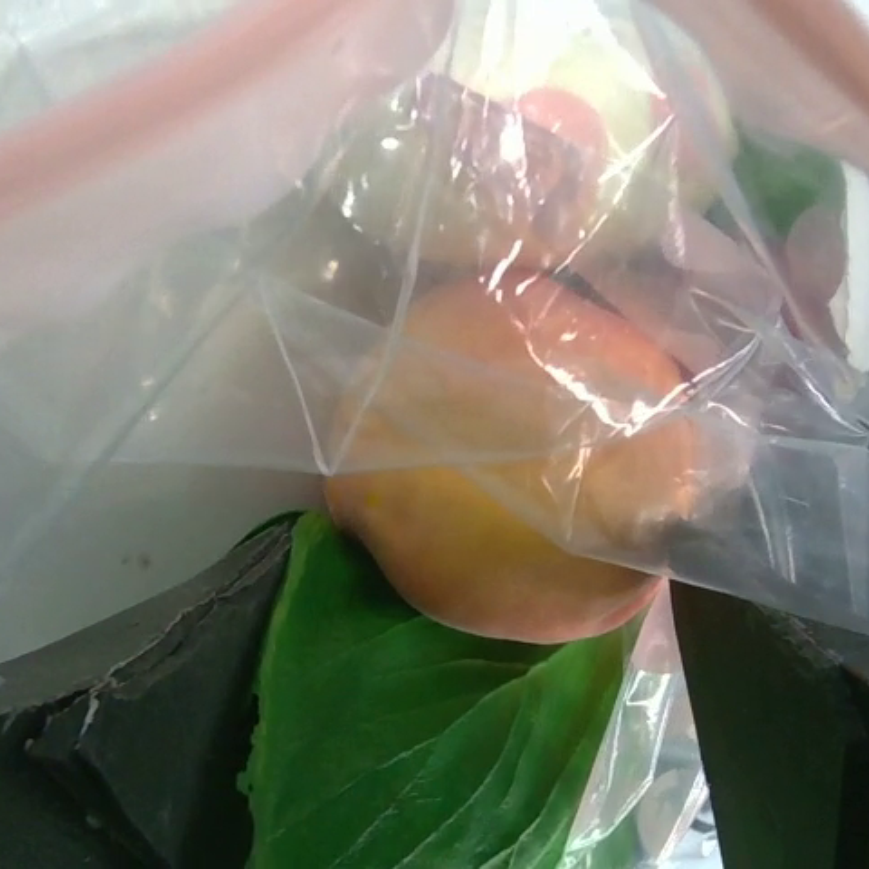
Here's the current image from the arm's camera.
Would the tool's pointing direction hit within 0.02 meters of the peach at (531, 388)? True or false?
False.
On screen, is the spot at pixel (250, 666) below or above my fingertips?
Below.
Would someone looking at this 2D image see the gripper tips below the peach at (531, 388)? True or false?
True.
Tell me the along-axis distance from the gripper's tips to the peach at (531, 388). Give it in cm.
0.9 centimeters.
